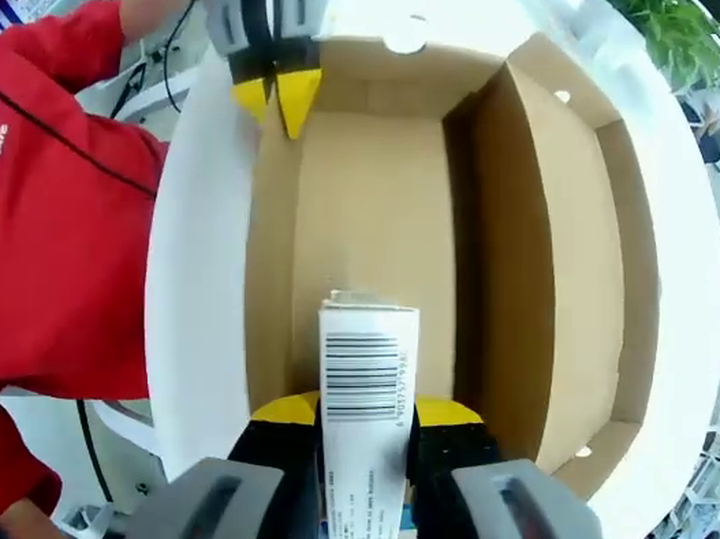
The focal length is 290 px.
<question>Report the depth difference of point (522, 158) with respect to the carton near (366, 380). In inches, please. No need to be exact.</question>
<answer>3 inches</answer>
<question>Is the open box near (538, 236) at less than 4 inches from the camera?</question>
<answer>No</answer>
<question>Which is nearer in depth, point (228, 257) or point (519, 193)?</question>
<answer>Point (519, 193)</answer>
<question>Can you tell me whether point (426, 459) or point (350, 251) is closer to the camera?</question>
<answer>Point (426, 459)</answer>
<question>what is distance of point (570, 414) to the camera
In inches, please. No need to be exact.</question>
<answer>5 inches</answer>
<question>camera to point (407, 194) distance pls
In inches, please. No need to be exact.</question>
<answer>9 inches</answer>
<question>Distance between the open box near (538, 236) and the carton near (366, 380) please
In inches, please. No need to be exact.</question>
<answer>5 inches</answer>
